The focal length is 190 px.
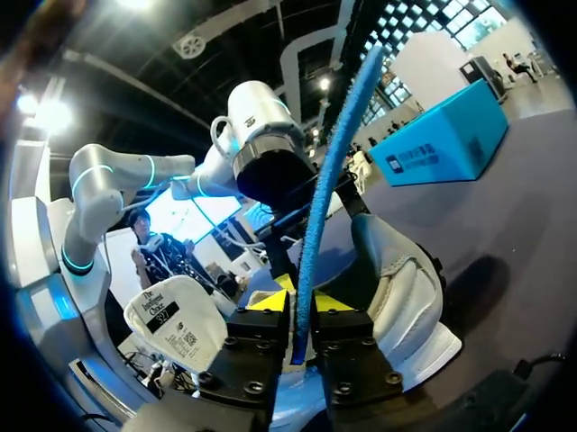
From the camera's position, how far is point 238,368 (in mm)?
50

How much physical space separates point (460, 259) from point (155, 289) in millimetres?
295

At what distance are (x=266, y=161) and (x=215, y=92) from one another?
5.656 metres

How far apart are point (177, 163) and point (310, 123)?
7.584 meters

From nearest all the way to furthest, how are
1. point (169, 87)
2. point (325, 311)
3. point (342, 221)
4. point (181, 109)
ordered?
1. point (325, 311)
2. point (342, 221)
3. point (169, 87)
4. point (181, 109)

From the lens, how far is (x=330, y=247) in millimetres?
497

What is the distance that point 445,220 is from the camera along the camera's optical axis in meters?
0.225

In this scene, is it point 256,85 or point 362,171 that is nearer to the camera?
point 256,85

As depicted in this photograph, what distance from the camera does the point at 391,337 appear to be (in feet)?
0.268

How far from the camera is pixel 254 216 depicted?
3.244 metres

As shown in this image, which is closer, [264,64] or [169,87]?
[169,87]

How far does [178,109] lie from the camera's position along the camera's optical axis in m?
3.560

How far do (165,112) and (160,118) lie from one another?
19.4 centimetres

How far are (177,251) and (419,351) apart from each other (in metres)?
1.693

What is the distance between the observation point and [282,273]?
8.22 inches

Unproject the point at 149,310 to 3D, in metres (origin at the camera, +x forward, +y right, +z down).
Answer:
(0.096, -0.114, 0.067)

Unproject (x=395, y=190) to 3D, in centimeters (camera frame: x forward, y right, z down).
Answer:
(51.8, 28.3, -9.4)

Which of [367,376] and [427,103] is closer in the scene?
[367,376]

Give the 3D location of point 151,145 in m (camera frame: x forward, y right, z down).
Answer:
(3.641, -4.038, -2.060)

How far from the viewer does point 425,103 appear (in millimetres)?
4023

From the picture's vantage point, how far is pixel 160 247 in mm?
1245

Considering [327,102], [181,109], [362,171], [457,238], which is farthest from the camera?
[327,102]

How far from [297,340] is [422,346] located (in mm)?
83
